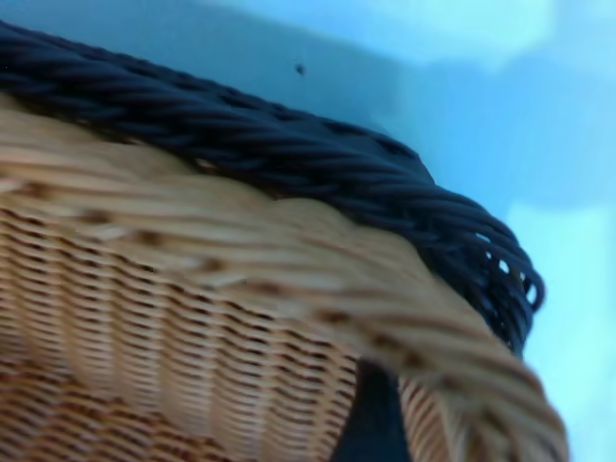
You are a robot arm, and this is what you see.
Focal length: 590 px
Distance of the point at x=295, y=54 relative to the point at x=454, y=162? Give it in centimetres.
Approximately 8.2 centimetres
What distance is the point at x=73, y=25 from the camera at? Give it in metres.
Approximately 0.265 metres
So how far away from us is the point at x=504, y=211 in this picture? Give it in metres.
Approximately 0.261 metres
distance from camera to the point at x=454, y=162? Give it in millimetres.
Approximately 256 millimetres
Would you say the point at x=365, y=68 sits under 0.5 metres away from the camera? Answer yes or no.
Yes
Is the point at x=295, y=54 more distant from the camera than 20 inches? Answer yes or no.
No
